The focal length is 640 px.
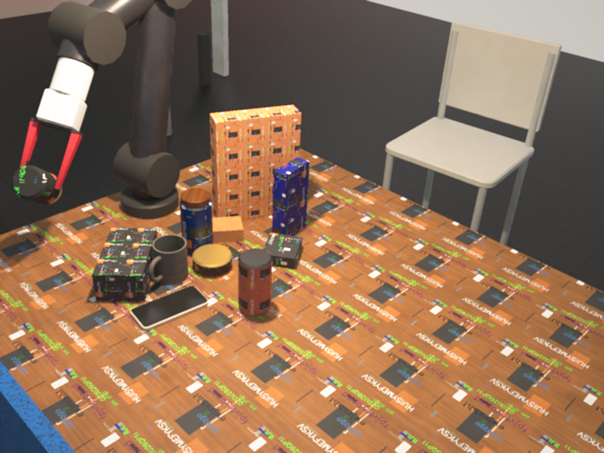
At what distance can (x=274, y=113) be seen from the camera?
1.449 m

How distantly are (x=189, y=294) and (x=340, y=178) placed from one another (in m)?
0.637

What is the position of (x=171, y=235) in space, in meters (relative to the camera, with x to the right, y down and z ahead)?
(-0.276, 0.020, 1.342)

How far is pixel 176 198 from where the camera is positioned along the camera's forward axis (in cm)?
157.0

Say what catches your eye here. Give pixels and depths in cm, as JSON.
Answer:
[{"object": "phone", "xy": [168, 307], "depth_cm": 125.4}, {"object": "box", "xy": [251, 158], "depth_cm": 147.3}, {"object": "jar", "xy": [196, 218], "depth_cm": 136.1}, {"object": "mug", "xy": [169, 262], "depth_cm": 129.7}]

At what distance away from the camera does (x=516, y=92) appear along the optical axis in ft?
7.842

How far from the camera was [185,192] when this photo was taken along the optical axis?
4.513 ft

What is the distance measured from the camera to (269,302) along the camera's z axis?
126.0cm

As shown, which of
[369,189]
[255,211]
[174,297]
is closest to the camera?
[174,297]

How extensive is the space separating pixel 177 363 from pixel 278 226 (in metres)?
0.444

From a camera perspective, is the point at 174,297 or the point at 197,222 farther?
the point at 197,222

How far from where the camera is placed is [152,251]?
1.351 metres

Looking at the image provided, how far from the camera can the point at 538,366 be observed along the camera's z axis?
3.852 ft

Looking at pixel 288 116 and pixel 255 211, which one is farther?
pixel 255 211

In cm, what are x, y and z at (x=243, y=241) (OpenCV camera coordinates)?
(-13.6, 3.6, 147.6)

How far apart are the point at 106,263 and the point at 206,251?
21.3 cm

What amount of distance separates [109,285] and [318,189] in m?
0.655

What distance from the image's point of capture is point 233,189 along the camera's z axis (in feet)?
4.916
